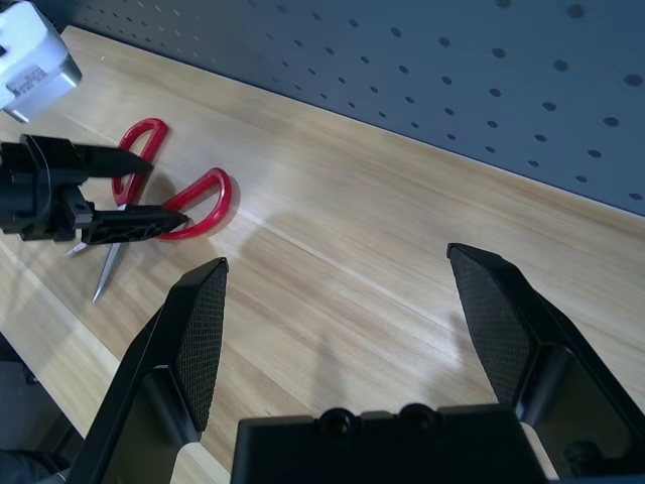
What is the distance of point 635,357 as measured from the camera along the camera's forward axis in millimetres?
176

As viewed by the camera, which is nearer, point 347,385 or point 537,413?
point 537,413

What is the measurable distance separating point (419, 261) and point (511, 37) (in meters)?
0.119

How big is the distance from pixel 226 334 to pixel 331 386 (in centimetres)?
7.7

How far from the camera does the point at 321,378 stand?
0.726ft

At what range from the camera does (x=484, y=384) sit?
0.193m

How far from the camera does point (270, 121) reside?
0.991ft

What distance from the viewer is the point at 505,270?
101mm

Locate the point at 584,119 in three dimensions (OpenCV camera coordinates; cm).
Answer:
(10.8, -5.0, 15.9)

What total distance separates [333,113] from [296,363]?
0.565 ft

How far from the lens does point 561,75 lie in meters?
0.146

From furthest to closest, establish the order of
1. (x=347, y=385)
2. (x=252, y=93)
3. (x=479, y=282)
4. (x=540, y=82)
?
(x=252, y=93), (x=347, y=385), (x=540, y=82), (x=479, y=282)

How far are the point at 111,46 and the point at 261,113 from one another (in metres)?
0.233

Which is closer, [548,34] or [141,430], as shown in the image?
[141,430]

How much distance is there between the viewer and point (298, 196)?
26.9 cm

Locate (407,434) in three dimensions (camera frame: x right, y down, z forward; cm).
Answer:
(1.4, 3.0, 6.2)

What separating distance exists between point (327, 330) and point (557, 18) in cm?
17.6

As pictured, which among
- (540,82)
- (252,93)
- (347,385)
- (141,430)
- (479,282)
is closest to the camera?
(141,430)

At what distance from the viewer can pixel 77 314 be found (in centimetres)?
30.3

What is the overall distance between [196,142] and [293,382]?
207mm

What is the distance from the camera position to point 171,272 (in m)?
0.285

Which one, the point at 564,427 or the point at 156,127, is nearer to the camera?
the point at 564,427

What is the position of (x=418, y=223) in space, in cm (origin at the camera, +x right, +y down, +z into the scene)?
(6.0, -1.1, 23.3)
